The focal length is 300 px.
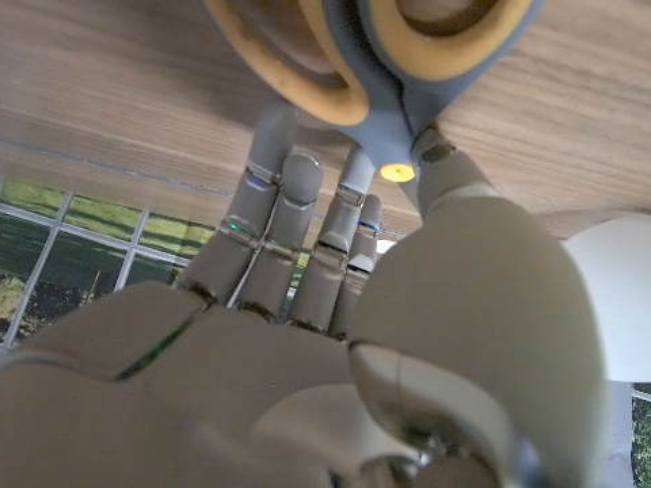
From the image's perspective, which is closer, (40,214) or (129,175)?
(129,175)

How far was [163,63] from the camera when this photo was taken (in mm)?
137

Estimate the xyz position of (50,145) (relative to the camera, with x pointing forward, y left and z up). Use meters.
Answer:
(0.299, 0.250, 0.082)

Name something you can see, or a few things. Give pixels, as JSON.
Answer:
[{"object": "scissors", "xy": [375, 61]}]

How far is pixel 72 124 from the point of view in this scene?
0.764 ft

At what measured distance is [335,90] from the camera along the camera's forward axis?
0.354 feet

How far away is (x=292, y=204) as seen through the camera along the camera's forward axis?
0.390 ft

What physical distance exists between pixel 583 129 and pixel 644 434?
0.787m

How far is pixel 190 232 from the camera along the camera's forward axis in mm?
573

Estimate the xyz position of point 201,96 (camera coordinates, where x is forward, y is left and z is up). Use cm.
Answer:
(15.5, 6.0, 6.6)

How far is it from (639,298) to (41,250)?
76.8cm

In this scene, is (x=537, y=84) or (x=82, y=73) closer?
(x=537, y=84)

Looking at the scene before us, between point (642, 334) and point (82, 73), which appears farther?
point (82, 73)

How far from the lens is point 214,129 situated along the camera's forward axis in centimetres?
18.6

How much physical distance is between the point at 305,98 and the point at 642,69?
0.101m

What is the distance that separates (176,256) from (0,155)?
0.242 metres

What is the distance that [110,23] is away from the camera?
122mm

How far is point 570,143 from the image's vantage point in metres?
0.117
